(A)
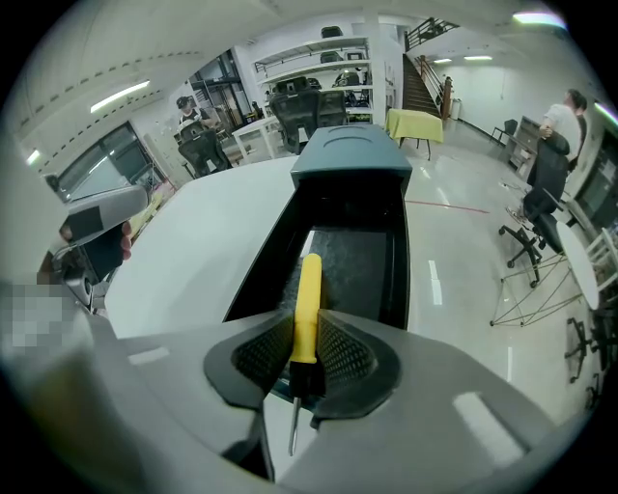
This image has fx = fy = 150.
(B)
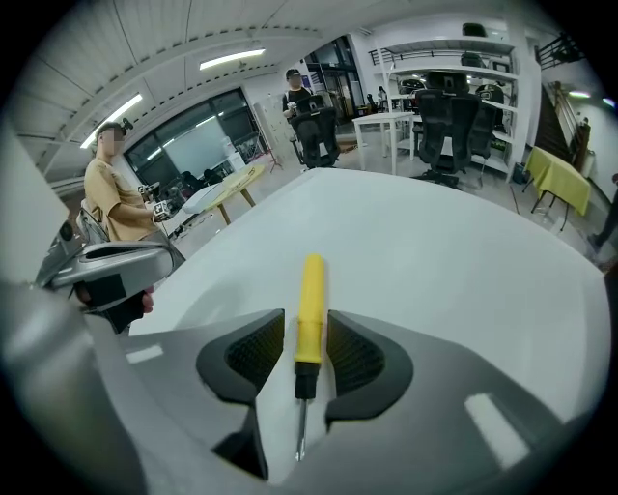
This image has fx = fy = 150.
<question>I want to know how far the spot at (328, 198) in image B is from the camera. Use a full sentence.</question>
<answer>The spot at (328, 198) in image B appears at a camera distance of 241 millimeters.</answer>
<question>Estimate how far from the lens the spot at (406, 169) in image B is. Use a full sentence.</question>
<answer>Looking through the camera, the spot at (406, 169) in image B is about 1726 millimeters away.</answer>
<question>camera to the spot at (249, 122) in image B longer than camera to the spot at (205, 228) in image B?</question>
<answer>Yes</answer>
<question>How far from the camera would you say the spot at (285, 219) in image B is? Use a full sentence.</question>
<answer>The depth of the spot at (285, 219) in image B is 242 millimeters.</answer>
